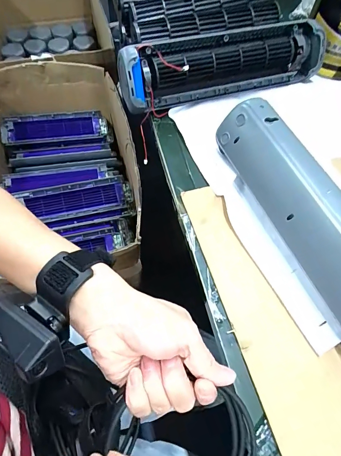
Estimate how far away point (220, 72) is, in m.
0.430
